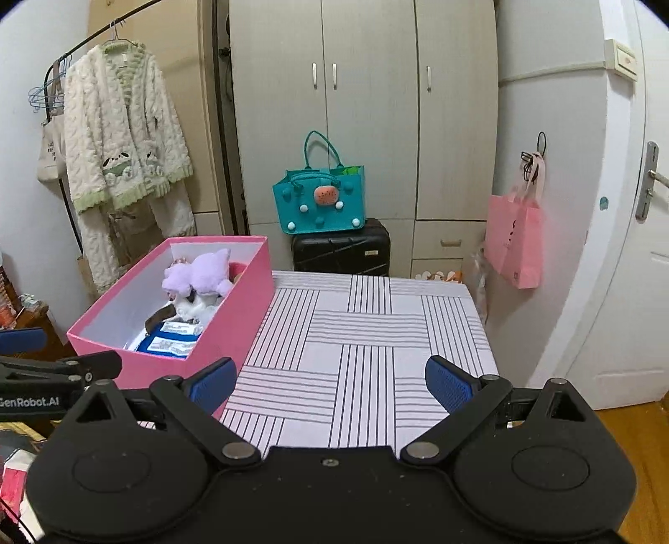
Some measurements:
**Question:** closer to camera: the spot at (396, 316) or the spot at (526, 296)?
**Answer:** The spot at (396, 316)

**Question:** Tell me if the spot at (296, 314) is nearer to the camera than 1000 millimeters. Write 1 for yes and 0 for no.
**Answer:** 1

**Question:** In this picture, how far from the camera is the spot at (198, 209)? Roughly is fine.
**Answer:** 1344 millimeters

**Question:** The spot at (550, 281) is it farther from camera than the spot at (325, 382)? Write 1 for yes and 0 for no.
**Answer:** 1

**Question:** How much distance separates the camera from the spot at (153, 80)? Roughly is fine.
**Answer:** 866 millimeters

**Question:** How long would a straight line from the spot at (550, 281) to the spot at (296, 314) be? Roughly is fine.
**Answer:** 763 millimeters

